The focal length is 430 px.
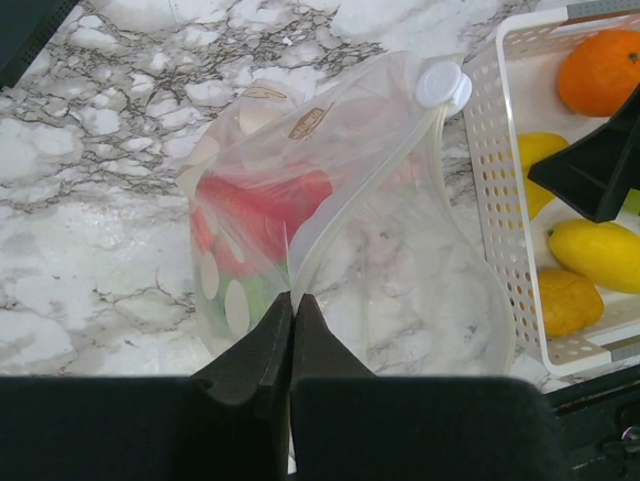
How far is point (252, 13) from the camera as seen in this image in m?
0.38

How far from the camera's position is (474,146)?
0.41 m

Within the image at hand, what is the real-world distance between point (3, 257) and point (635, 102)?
0.48 m

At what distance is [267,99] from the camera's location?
37.9cm

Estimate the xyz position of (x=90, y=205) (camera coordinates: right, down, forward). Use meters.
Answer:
(-0.198, -0.030, 0.368)

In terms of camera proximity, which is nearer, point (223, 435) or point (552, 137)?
point (223, 435)

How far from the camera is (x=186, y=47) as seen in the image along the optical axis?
372mm

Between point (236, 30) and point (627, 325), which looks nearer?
point (236, 30)

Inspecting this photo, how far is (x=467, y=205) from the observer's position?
428 millimetres

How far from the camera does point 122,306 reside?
0.38 meters

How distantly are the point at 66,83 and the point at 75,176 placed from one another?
0.255 ft

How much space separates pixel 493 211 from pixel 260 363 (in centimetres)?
36.2

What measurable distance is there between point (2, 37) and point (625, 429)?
706 mm

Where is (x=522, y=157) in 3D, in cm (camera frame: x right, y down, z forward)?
(17.4, -7.1, 37.0)

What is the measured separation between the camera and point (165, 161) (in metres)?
0.38

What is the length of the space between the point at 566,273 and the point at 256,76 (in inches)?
13.37

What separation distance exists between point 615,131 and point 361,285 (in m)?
0.23

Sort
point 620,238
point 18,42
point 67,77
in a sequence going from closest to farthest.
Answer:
point 18,42 → point 67,77 → point 620,238

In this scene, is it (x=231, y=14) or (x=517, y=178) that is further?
(x=231, y=14)

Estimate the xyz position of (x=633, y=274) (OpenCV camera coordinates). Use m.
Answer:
(0.294, 0.032, 0.401)

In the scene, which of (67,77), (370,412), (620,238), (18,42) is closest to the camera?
(370,412)

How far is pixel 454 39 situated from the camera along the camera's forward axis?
41.3 cm

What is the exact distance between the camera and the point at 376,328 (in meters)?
0.42
